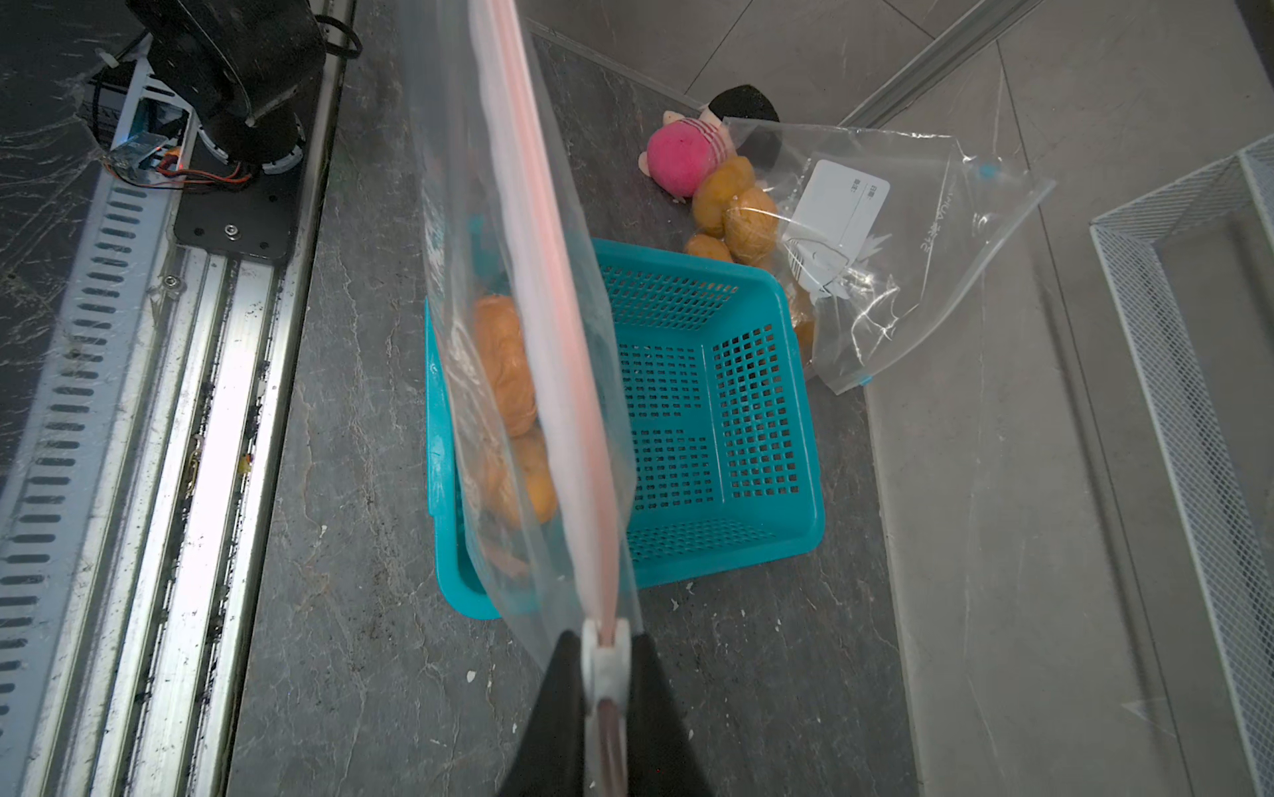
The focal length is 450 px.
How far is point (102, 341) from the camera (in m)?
0.302
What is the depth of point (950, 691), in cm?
55.6
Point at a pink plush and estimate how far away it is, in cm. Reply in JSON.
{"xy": [687, 153], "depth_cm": 51.3}
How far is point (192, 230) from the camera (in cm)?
33.3
